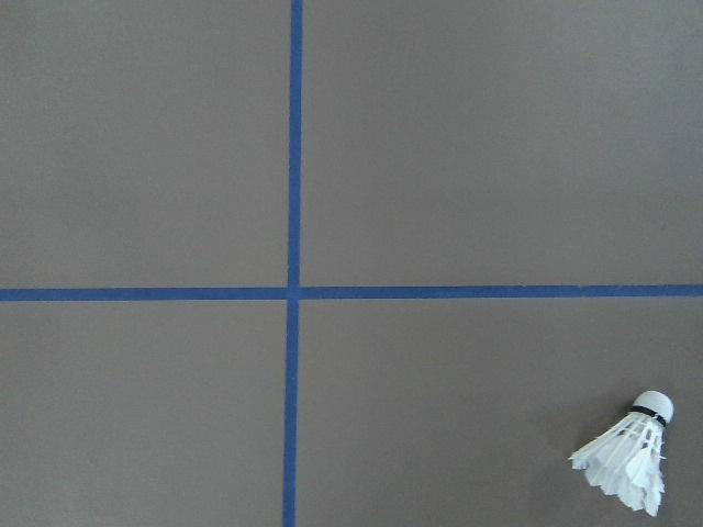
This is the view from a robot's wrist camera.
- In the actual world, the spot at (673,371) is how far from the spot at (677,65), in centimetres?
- 26.1 centimetres.
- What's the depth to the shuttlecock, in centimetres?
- 38.4 centimetres.
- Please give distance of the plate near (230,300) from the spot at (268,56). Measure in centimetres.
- Not in this picture.
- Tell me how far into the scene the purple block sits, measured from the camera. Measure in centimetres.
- Not in this picture.
